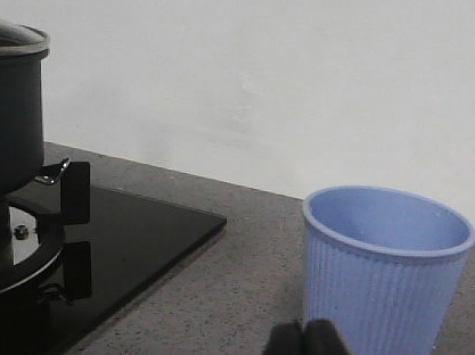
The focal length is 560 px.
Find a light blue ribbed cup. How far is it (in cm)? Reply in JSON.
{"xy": [370, 229], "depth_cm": 30.3}
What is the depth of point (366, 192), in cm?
30.1
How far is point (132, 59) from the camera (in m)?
0.583
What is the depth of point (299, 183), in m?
0.573
